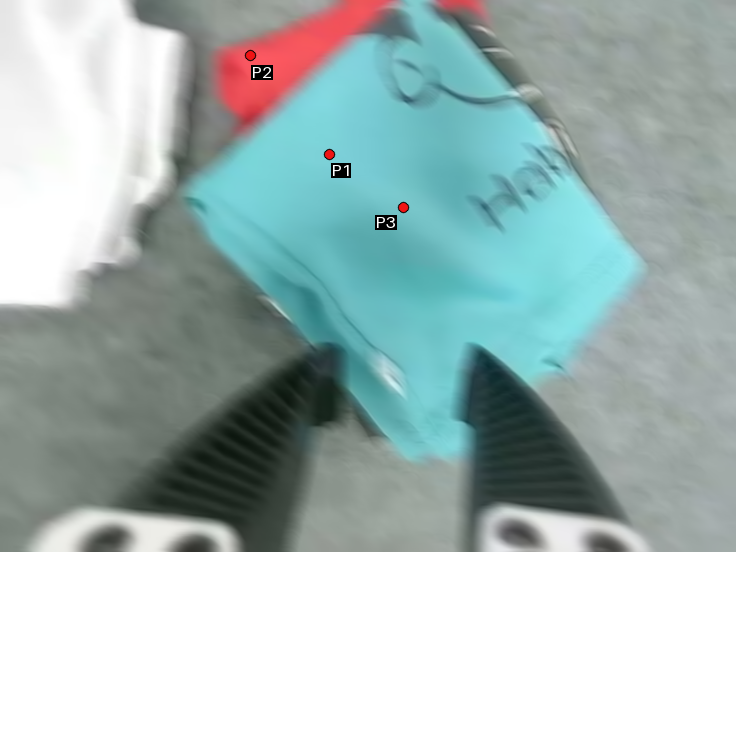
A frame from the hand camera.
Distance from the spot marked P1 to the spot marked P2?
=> Approx. 2.7 inches
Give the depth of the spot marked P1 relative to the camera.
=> Approx. 7.3 inches
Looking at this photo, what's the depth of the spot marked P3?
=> Approx. 7.8 inches
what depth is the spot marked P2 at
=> Approx. 8.6 inches
